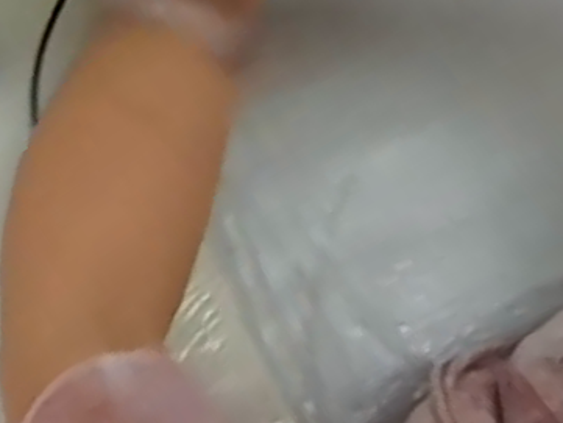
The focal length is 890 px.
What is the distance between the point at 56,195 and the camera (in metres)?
0.31

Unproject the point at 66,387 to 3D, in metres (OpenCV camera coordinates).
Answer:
(-0.069, 0.057, 0.285)

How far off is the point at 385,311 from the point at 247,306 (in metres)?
0.06

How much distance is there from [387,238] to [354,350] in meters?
0.05

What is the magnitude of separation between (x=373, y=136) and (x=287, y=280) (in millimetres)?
81

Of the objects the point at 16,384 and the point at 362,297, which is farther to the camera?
the point at 362,297

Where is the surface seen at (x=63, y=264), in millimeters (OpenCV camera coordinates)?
(-77, 19, 309)

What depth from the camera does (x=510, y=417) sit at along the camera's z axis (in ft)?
1.12

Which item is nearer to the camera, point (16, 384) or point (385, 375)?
point (16, 384)

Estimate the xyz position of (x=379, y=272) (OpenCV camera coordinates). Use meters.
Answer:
(0.040, 0.025, 0.408)

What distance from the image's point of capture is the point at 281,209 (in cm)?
40.3

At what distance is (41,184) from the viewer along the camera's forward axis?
12.24 inches

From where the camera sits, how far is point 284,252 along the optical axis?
39.8 centimetres

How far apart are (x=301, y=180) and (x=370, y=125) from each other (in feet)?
0.15

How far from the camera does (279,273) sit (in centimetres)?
39.3

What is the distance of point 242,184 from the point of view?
1.311 feet

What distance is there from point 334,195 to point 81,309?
14.3 cm

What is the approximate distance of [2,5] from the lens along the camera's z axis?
0.37 m

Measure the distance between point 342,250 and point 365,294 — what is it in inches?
0.81

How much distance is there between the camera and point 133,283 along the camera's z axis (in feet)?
1.06
